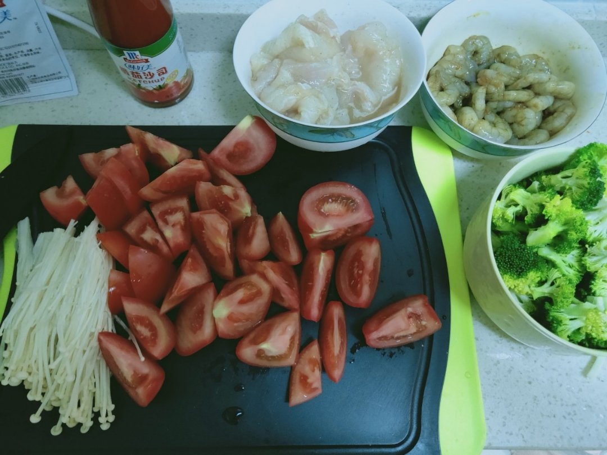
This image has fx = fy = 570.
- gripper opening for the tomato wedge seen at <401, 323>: 3.3 cm
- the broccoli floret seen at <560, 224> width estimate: 4.7 cm
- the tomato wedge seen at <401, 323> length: 5.9 cm
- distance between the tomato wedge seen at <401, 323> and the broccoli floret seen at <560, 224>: 13.9 cm
